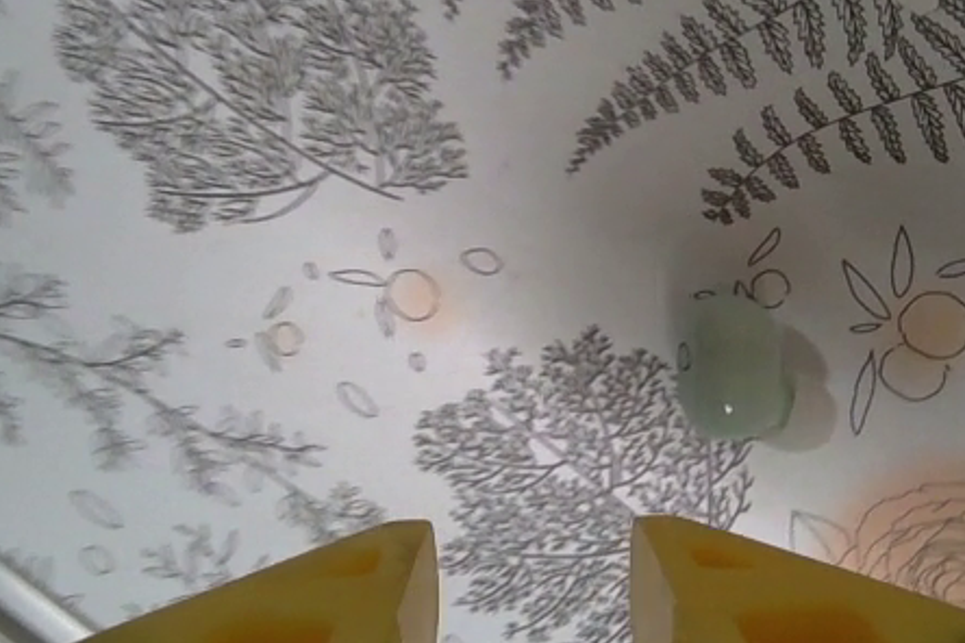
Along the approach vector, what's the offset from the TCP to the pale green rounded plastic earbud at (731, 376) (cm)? approximately 3.4 centimetres
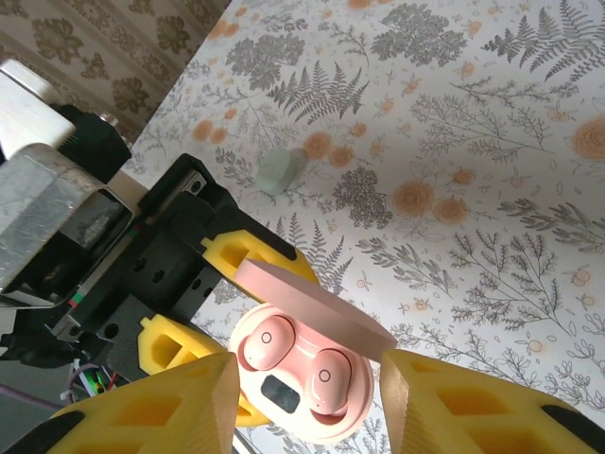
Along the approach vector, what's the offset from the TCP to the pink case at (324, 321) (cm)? approximately 1.4 centimetres
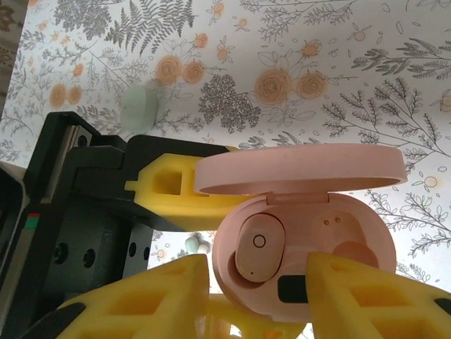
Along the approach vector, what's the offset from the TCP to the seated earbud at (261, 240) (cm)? approximately 0.9 centimetres
